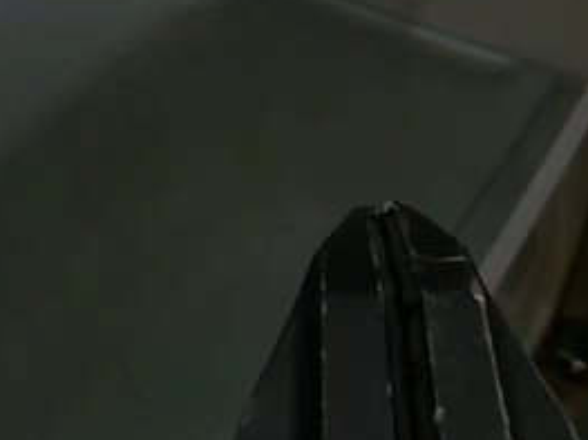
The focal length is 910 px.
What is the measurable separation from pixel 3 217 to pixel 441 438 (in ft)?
1.441

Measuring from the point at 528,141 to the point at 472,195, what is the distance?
0.052 meters

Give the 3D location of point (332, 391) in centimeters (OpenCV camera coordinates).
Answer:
(0.3, 1.4, 7.8)

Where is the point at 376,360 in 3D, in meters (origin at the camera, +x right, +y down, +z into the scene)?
(0.007, 0.012, 0.080)

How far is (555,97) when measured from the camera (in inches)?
20.58

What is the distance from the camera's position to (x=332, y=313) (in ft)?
0.279

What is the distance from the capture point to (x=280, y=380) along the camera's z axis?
8.3cm

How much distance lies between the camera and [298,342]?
0.086 meters

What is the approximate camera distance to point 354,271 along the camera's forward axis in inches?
3.57

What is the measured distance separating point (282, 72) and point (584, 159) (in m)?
0.188

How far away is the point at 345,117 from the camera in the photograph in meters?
0.521

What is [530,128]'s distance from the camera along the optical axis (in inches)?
20.06

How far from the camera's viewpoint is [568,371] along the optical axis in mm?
702

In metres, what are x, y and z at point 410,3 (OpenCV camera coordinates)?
(0.072, -0.133, 0.546)

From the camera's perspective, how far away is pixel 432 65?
0.546 meters
